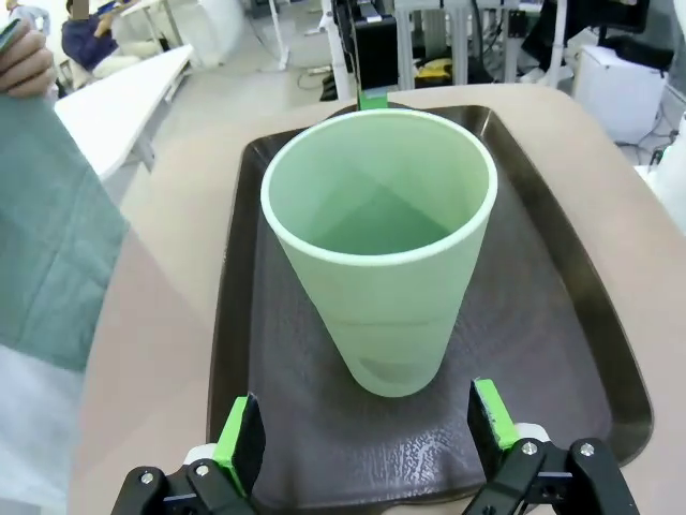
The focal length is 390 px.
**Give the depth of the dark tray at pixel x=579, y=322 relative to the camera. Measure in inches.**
About 10.0 inches from the camera.

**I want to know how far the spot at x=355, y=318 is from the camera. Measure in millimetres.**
Roughly 148 millimetres from the viewpoint.

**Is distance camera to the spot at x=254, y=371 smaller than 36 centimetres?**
Yes.

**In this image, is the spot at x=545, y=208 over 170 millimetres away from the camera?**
Yes.

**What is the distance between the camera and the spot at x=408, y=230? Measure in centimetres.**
I'd say 21.3 centimetres.

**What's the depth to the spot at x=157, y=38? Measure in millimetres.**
Its depth is about 2755 millimetres.

